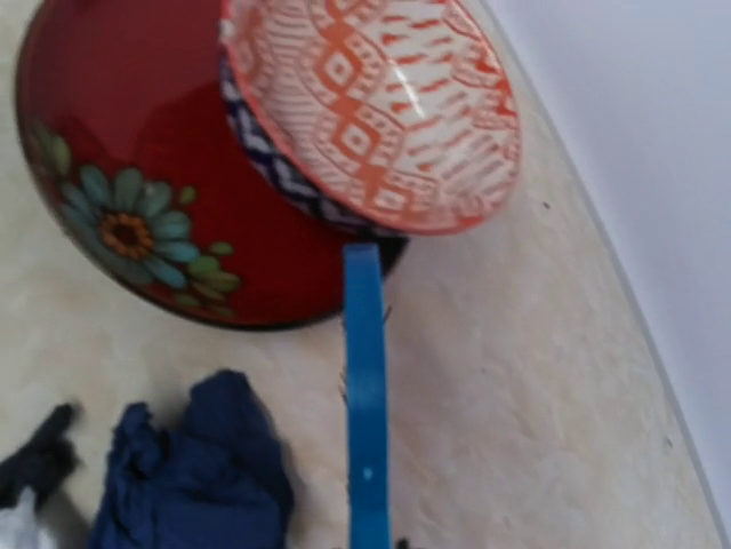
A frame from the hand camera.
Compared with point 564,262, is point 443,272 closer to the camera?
Yep
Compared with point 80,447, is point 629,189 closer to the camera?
Nope
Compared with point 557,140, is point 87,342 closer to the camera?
Yep
